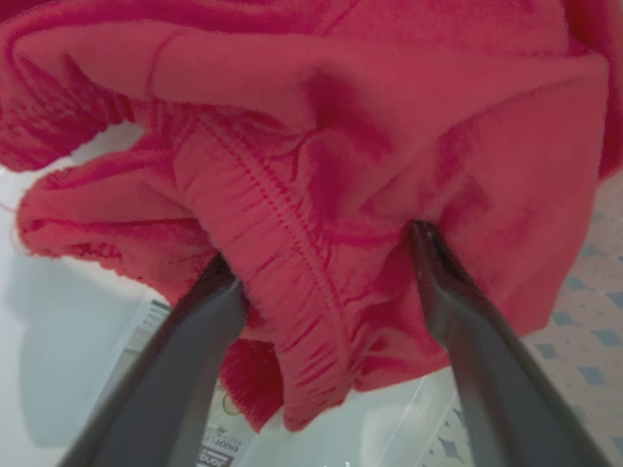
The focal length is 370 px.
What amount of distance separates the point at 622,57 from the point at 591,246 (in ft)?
0.229

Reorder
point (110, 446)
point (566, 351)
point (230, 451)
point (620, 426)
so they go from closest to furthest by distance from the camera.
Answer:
point (110, 446)
point (620, 426)
point (566, 351)
point (230, 451)

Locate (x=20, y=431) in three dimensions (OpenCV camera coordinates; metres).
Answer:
(-0.106, 0.072, 0.138)

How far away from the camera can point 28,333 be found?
13.3 cm

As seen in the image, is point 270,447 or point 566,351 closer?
point 566,351

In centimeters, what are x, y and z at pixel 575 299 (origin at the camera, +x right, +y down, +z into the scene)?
(9.9, 2.5, 13.5)

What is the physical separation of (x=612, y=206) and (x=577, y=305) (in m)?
0.038

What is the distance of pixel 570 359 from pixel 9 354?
0.655 feet

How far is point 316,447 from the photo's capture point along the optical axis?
0.170m

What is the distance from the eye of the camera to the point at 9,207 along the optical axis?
121 millimetres

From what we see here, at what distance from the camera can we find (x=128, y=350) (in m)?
0.139

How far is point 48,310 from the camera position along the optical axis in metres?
0.133

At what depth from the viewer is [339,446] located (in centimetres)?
17.1

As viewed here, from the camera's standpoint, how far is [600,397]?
119 millimetres

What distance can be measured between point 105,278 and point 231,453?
90 mm

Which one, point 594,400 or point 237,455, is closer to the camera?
point 594,400

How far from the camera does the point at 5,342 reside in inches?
5.12
